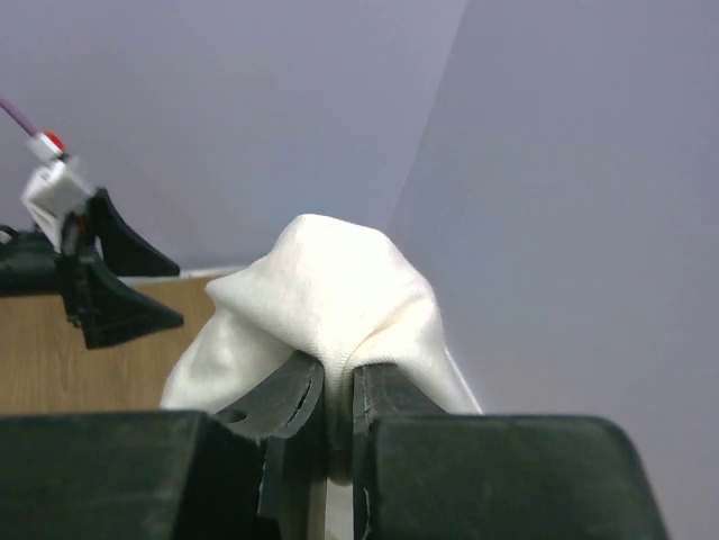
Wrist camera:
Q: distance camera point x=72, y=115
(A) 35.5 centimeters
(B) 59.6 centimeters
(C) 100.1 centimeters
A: B
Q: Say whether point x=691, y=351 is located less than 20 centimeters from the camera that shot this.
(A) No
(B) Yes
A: A
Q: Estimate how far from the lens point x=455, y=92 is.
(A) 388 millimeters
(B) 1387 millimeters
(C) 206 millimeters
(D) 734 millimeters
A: D
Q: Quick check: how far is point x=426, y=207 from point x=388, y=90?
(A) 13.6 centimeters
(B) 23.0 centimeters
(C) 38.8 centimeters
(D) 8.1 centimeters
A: B
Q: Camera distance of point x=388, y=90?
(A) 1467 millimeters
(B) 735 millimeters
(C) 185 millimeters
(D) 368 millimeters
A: B
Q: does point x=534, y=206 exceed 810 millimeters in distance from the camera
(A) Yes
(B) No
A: B
